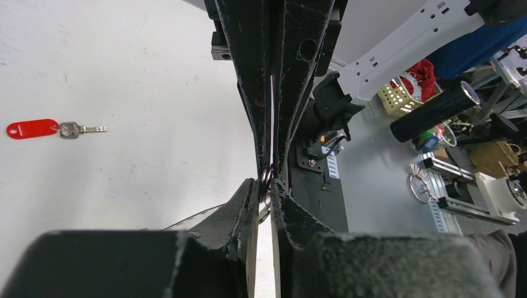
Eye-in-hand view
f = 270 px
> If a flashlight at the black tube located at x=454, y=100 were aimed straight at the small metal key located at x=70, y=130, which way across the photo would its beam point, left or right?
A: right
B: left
B
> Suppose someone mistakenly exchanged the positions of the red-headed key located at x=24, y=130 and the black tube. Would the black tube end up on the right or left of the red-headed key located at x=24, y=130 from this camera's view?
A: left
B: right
A
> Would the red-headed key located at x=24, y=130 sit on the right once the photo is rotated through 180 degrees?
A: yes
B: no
A
